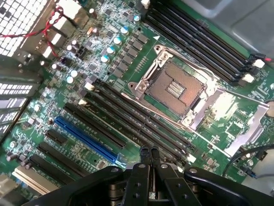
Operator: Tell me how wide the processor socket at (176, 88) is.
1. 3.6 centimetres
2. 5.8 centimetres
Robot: 2
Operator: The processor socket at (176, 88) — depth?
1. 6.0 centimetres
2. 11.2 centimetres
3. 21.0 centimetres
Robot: 3
